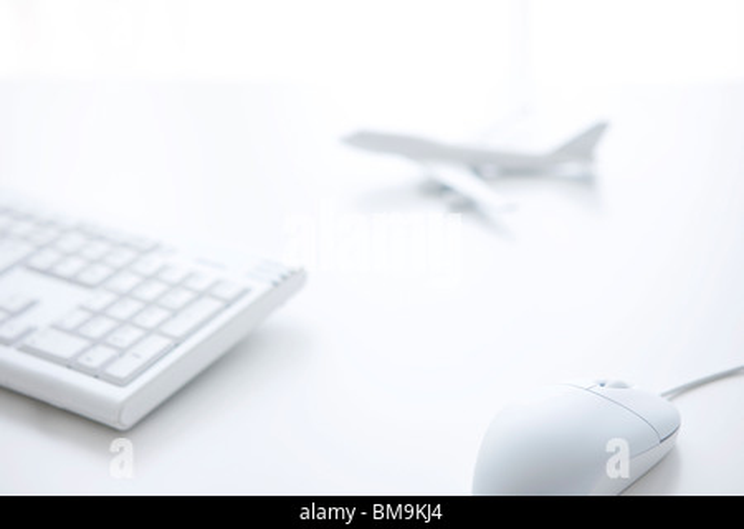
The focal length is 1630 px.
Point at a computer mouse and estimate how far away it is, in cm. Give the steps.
Position in the image: (576, 442)
Endpoints: (476, 463), (678, 417)
Apparent size = sqrt((678 - 476)^2 + (463 - 417)^2) = 207 px
Real size ≈ 8.3 cm
Depth = focal length * real size / apparent size = 1630 * 8.3 / 207 = 65.4 cm
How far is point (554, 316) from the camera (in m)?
0.783
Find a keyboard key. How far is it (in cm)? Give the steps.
Position in the image: (138, 361)
Endpoints: (104, 379), (167, 339)
Apparent size = sqrt((167 - 104)^2 + (379 - 339)^2) = 75 px
Real size ≈ 3.3 cm
Depth = focal length * real size / apparent size = 1630 * 3.3 / 75 = 71.7 cm
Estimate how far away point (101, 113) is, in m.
1.098
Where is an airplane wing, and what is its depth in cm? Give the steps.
Position in the image: (470, 187)
Endpoints: (427, 166), (513, 209)
Apparent size = sqrt((513 - 427)^2 + (209 - 166)^2) = 96 px
Real size ≈ 5.4 cm
Depth = focal length * real size / apparent size = 1630 * 5.4 / 96 = 91.7 cm
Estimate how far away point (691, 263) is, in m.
0.823
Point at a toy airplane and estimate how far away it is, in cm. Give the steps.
Position in the image: (480, 159)
Endpoints: (344, 139), (589, 162)
Apparent size = sqrt((589 - 344)^2 + (162 - 139)^2) = 246 px
Real size ≈ 14.3 cm
Depth = focal length * real size / apparent size = 1630 * 14.3 / 246 = 94.8 cm
